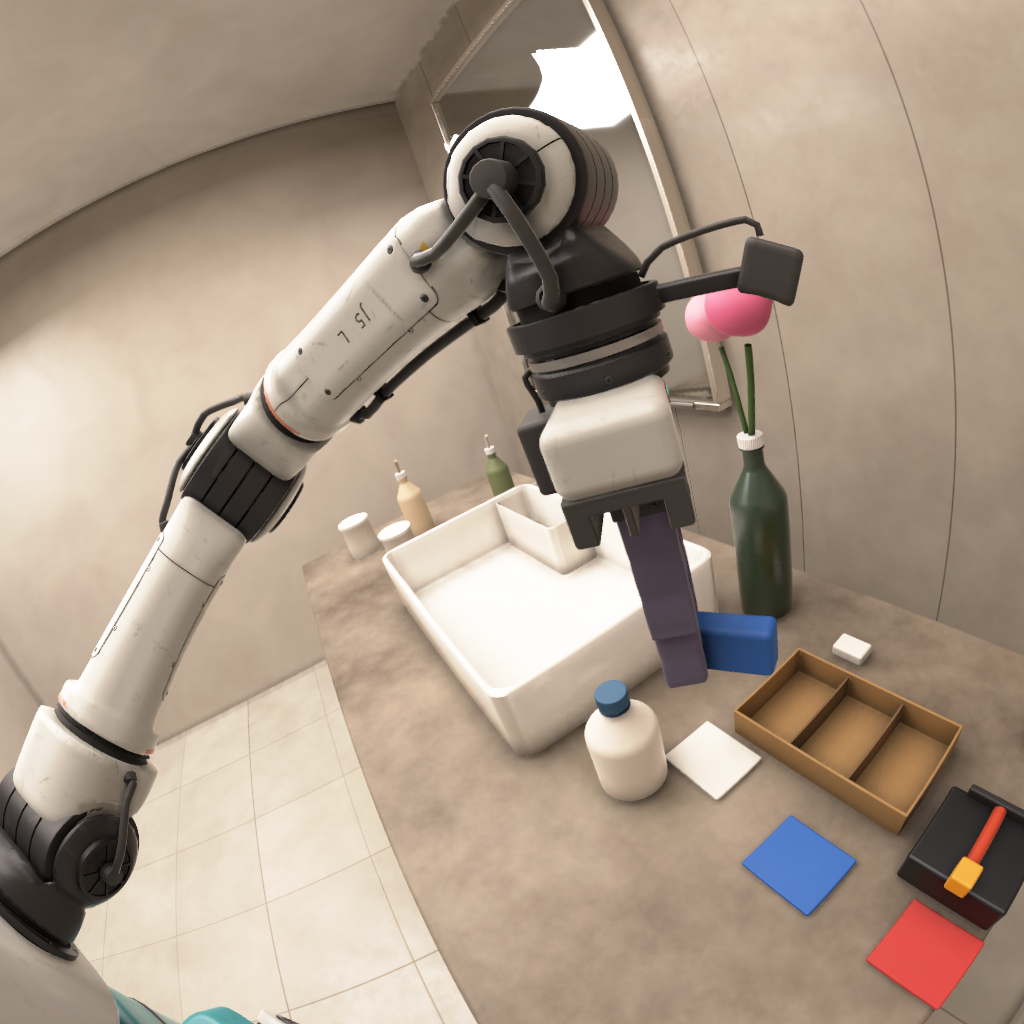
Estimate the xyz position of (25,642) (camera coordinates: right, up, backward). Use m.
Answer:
(-2.619, -0.703, -1.801)

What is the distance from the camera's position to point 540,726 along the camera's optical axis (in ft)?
2.109

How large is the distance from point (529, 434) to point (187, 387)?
8.028 ft

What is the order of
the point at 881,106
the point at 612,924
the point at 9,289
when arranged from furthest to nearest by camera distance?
the point at 9,289 > the point at 881,106 > the point at 612,924

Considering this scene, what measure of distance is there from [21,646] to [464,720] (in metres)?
2.804

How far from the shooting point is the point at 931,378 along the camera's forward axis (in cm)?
77.6

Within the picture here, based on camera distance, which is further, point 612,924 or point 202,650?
point 202,650

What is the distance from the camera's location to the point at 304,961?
41.15 inches

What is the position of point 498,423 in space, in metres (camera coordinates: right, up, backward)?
(-0.075, 0.494, -2.825)

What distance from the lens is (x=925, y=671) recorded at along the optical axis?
509mm

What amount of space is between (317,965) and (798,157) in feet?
8.022

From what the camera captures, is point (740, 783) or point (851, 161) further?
point (851, 161)

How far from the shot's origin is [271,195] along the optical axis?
6.510 feet

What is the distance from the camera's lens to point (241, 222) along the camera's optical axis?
6.421ft

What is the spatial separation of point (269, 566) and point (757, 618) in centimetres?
256.9

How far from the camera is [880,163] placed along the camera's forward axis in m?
0.637

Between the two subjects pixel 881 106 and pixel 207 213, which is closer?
pixel 881 106

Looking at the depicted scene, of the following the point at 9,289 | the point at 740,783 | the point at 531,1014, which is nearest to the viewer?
the point at 531,1014

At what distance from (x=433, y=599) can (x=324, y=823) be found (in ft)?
3.920

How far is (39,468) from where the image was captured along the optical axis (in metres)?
1.735

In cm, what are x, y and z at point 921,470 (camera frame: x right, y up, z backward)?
(91.3, 9.2, -88.3)

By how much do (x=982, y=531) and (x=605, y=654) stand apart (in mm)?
917

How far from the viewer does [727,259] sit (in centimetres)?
110.3
